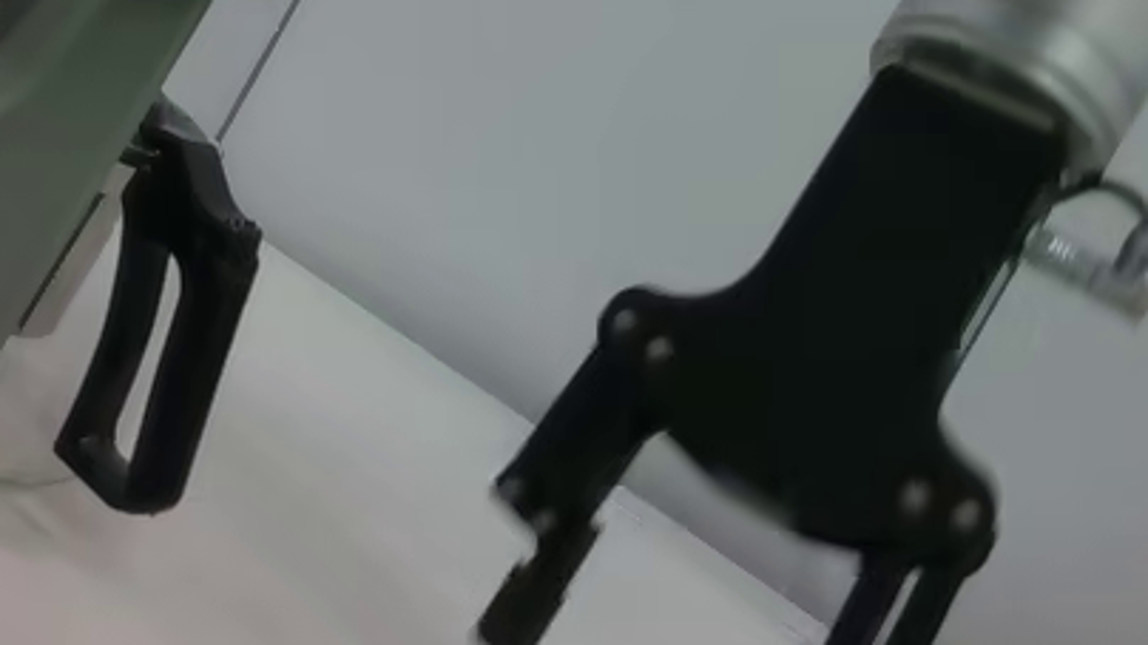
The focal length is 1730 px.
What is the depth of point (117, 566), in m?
0.52
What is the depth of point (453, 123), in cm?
93.1
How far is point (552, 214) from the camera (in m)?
0.92
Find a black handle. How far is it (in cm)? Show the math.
Location: (183, 220)
Edge pixels: (116, 507), (212, 144)
Apparent size = sqrt((212 - 116)^2 + (507 - 144)^2) = 375 px
True size ≈ 10.9 cm
Distance = focal length * true size / apparent size = 1730 * 10.9 / 375 = 50.3 cm
